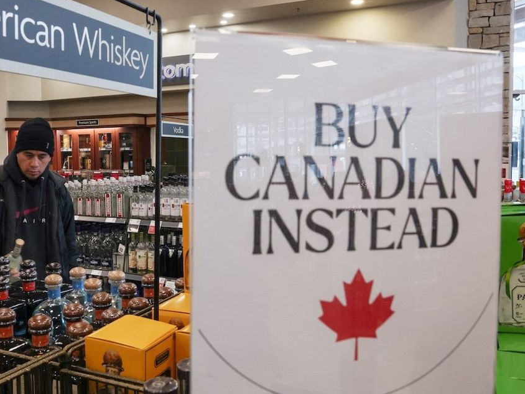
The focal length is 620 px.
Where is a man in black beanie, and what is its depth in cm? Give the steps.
Position in the image: (22, 206)
Opposite edges: (22, 258), (27, 121)
Size in pixels = √((27 - 22)² + (258 - 121)²) = 137 px
Actual size ≈ 64.7 cm
Depth = focal length × actual size / size in pixels = 620 × 64.7 / 137 = 292.8 cm
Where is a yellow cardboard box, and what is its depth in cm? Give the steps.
Position in the image: (132, 348)
Opposite edges: (84, 349), (174, 348)
Size in pixels = √((174 - 84)² + (349 - 348)²) = 90 px
Actual size ≈ 16.4 cm
Depth = focal length × actual size / size in pixels = 620 × 16.4 / 90 = 113.0 cm
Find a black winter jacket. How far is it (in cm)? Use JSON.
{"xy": [2, 211], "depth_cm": 288.3}
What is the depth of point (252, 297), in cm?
91.4
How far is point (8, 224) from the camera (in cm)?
288.6
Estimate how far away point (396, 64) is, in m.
0.965
